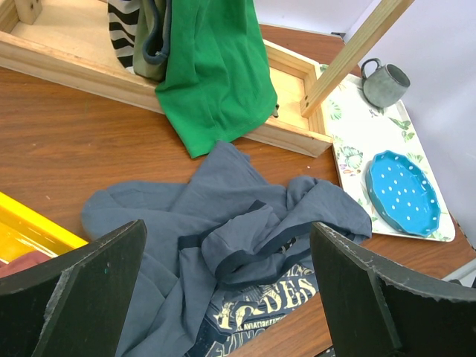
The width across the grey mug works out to 0.129 meters.
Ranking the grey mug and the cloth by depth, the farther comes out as the grey mug.
